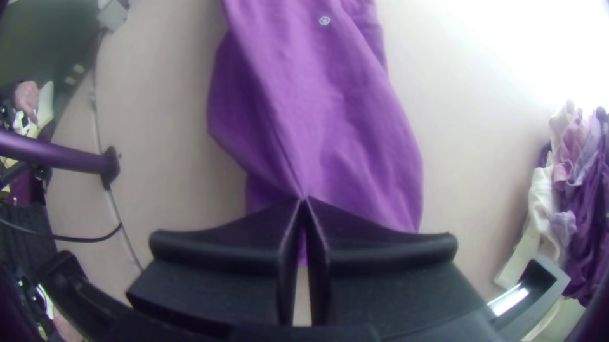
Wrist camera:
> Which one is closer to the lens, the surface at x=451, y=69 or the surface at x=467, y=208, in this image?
the surface at x=467, y=208
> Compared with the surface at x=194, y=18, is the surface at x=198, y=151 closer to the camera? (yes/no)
yes
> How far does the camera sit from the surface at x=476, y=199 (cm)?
~18.0 centimetres
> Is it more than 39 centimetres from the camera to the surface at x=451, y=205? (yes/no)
no
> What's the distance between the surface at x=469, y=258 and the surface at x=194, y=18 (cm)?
~47.7 centimetres
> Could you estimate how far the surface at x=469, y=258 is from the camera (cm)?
~16.8 centimetres
